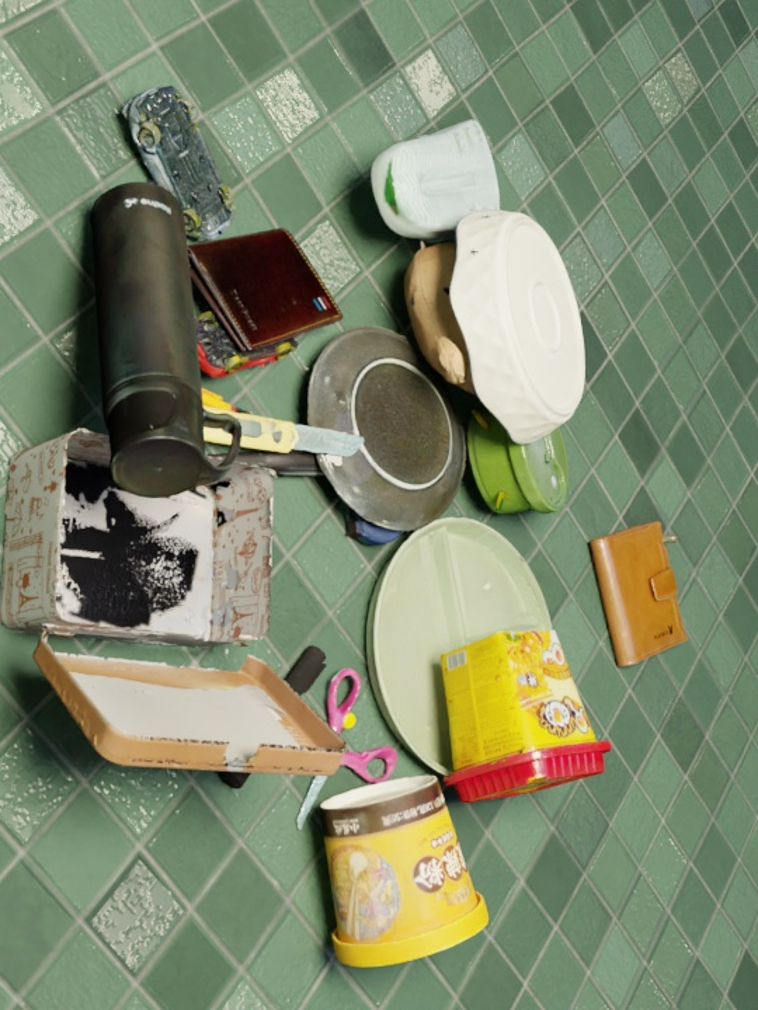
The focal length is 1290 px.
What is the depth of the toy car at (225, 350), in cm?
100.8
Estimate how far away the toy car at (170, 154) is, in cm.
99.6
